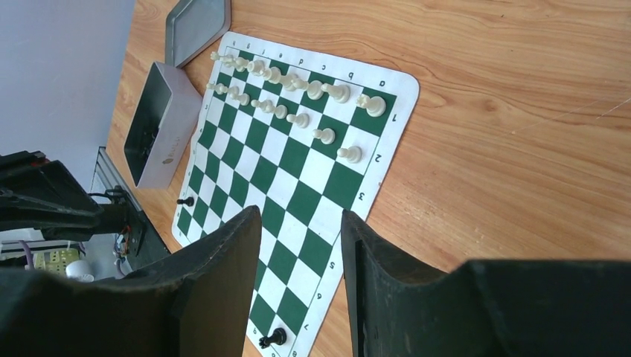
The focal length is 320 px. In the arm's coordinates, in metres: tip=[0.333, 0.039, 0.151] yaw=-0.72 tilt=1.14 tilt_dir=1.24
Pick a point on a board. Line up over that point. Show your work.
Board: pixel (261, 165)
Spot straight below the gripper: (418, 214)
Offset right in the picture ~ -0.194 m
Offset up in the picture ~ 0.062 m
Picture right, in the arm's axes = (cos(yaw), sin(yaw)) = (cos(-0.72), sin(-0.72)) = (0.752, -0.659)
Picture up, in the arm's axes = (-sin(yaw), cos(yaw)) = (0.659, 0.752)
Move = offset right * picture right + offset up * picture up = -0.194 * (0.752, -0.659) + 0.062 * (0.659, 0.752) = (-0.105, 0.174) m
Target = tip + move = (0.333, 0.039) + (-0.105, 0.174) = (0.228, 0.213) m
Length of the move = sqrt((-0.105)**2 + 0.174**2) = 0.203 m
Lined up before moving (within 0.02 m)? 0.203 >= 0.02, so no
